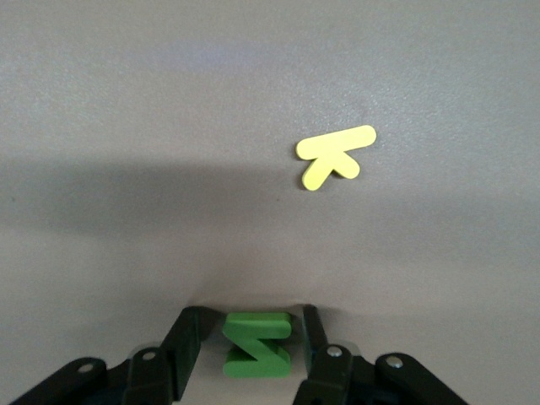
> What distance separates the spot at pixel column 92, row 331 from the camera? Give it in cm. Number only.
15.4
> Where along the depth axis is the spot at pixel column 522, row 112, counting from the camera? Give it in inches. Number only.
5.7
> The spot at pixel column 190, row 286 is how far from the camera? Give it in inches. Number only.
6.0
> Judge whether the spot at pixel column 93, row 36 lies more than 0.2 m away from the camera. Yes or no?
no
